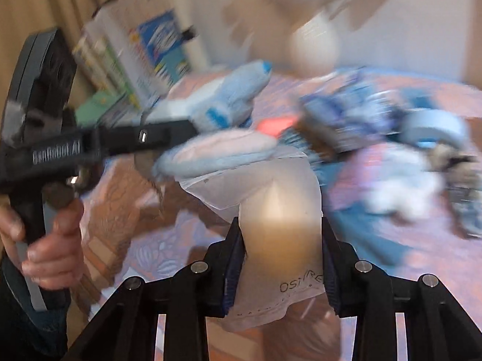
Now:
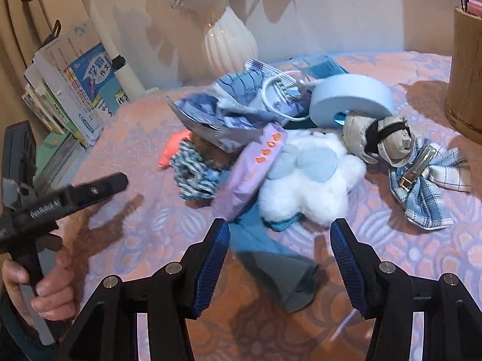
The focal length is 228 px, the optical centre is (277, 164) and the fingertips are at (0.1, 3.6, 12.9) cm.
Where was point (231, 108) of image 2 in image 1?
[354, 117]
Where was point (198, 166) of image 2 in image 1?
[312, 157]
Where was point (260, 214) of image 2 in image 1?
[363, 206]
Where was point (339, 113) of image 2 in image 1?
[429, 139]
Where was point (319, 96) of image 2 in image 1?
[418, 122]
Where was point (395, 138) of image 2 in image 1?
[466, 166]
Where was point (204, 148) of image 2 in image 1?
[316, 144]
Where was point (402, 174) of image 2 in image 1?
[463, 194]
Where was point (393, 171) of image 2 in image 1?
[454, 189]
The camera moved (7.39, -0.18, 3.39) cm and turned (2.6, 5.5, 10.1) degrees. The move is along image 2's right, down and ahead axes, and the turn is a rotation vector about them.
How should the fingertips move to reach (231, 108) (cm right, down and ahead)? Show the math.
In image 1: (354, 117)
Lens distortion: too large to triangulate
Estimated depth: about 14.7 cm
Right of the camera: about -3.1 cm
Down from the camera: about -3.8 cm
From the fingertips = (right, down, depth) - fingertips = (-3.1, -3.8, 14.7) - (0.1, 3.6, 12.9) = (-3.2, -7.4, 1.8) cm
Would closing now pinch that exact spot? no
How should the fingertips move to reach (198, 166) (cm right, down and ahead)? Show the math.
In image 1: (312, 157)
Lens distortion: small
With the camera's turn undone = (312, 157) rotated by (-2.6, -5.5, -10.1) degrees = (289, 163)
Parallax in x = 289 - 198 = 91 px
Pixels from centre = 289 - 277 = 12 px
Depth = (focal length * move right - pixels from centre * move ahead) / parallax = (228 * 7.39 - 12 * 3.39) / 91 = (1684.92 - 40.68) / 91 = 1644.24 / 91 = 18.1 cm
Right of the camera: about -6.5 cm
Down from the camera: about 0.1 cm
From the fingertips = (right, down, depth) - fingertips = (-6.5, 0.1, 18.1) - (0.1, 3.6, 12.9) = (-6.6, -3.5, 5.2) cm
Would closing now pinch that exact spot? no
